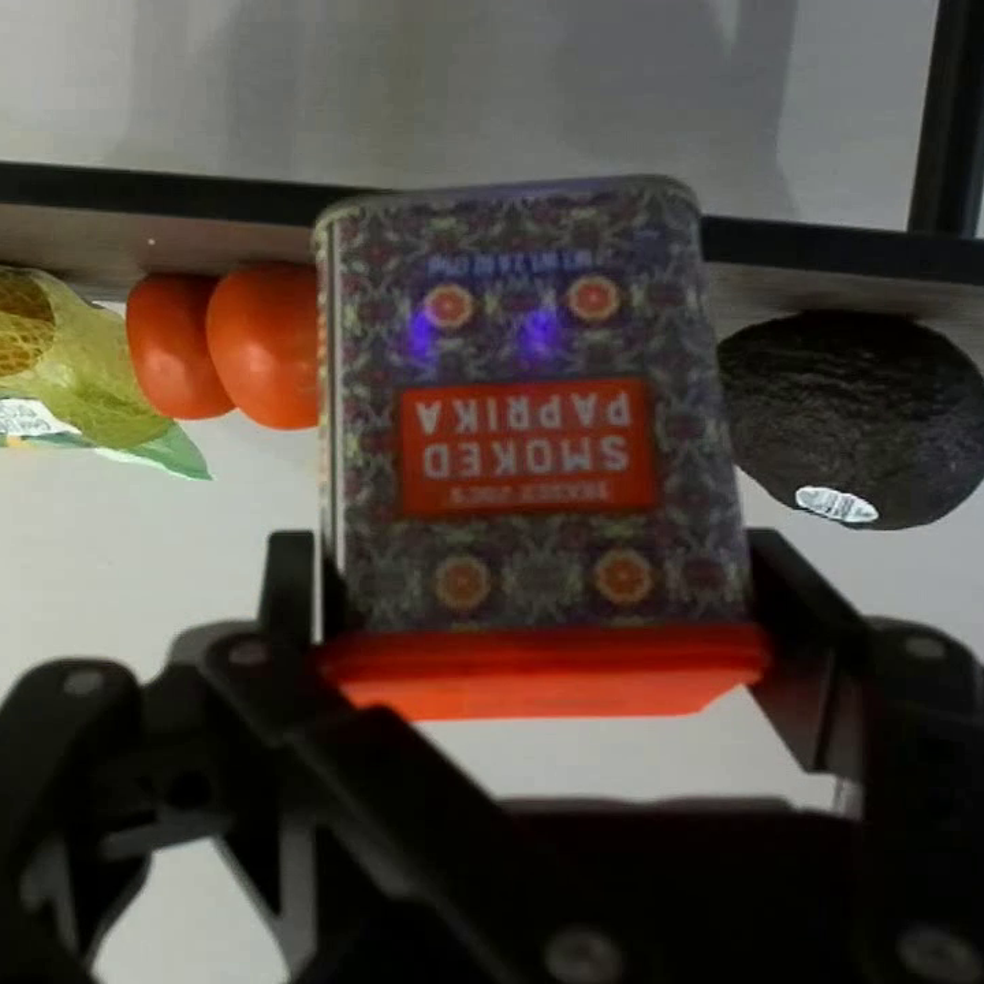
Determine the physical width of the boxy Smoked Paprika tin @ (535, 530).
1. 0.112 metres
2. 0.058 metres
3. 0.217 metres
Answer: 2. 0.058 metres
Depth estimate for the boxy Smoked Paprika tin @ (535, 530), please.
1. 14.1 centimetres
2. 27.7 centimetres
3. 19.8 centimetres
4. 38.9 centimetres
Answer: 1. 14.1 centimetres
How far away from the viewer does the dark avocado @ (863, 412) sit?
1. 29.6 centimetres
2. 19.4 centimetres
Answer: 1. 29.6 centimetres
